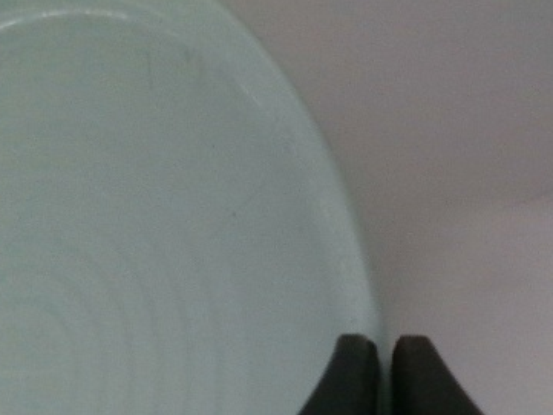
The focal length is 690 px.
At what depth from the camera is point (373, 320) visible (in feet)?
0.60

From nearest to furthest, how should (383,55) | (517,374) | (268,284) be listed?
(268,284)
(517,374)
(383,55)

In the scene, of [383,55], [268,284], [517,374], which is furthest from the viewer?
[383,55]

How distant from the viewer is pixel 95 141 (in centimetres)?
16.8

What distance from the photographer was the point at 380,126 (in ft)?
0.64

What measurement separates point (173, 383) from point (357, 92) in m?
0.10

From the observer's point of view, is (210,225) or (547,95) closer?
(210,225)

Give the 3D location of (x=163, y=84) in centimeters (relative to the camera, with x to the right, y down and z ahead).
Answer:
(-2.6, -2.8, 16.3)

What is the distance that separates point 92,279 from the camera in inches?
6.55

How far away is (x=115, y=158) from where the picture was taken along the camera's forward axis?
0.17 metres

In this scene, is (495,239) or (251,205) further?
(495,239)

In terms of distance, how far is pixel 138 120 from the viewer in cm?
16.4

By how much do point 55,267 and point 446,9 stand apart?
0.410 ft

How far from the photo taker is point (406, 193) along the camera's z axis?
19.1 centimetres

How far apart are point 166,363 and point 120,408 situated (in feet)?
0.05

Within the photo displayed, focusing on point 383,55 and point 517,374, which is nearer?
point 517,374

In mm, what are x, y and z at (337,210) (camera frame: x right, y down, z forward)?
(17, 1, 192)

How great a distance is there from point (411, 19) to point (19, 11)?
0.10 m

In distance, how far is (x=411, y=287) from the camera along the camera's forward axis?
0.616ft

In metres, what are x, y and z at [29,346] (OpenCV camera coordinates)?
(-0.058, 0.033, 0.172)

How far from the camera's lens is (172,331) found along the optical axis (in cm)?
15.9

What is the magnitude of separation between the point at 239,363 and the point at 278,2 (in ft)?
0.37

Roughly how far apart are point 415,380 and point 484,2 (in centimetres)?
13.2
